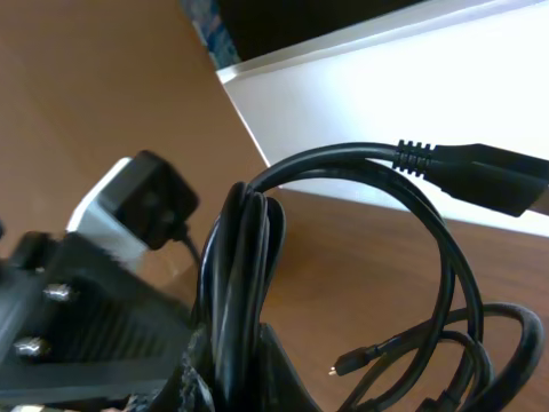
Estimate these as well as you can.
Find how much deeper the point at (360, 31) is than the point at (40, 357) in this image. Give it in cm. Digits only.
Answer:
51.5
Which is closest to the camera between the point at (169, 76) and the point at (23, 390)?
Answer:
point at (23, 390)
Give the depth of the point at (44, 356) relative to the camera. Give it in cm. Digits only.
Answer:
12.9
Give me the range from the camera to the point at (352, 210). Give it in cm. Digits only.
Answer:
90.7
